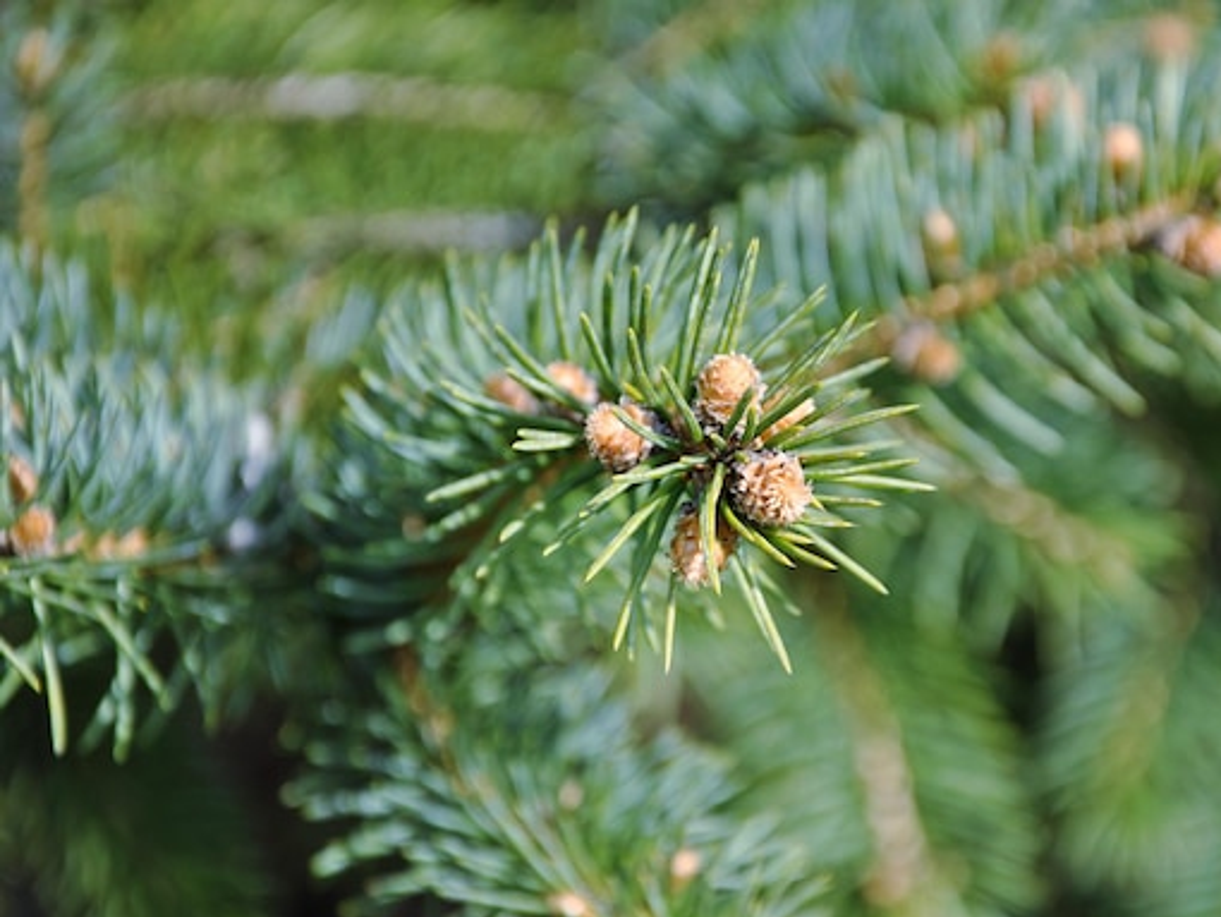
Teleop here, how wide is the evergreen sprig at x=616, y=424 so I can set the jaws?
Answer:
about 5.5 centimeters
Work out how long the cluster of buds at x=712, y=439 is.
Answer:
about 3.1 centimeters
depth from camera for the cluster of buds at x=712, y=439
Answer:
about 19.3 centimeters
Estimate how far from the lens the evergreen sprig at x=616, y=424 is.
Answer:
about 19.6 centimeters
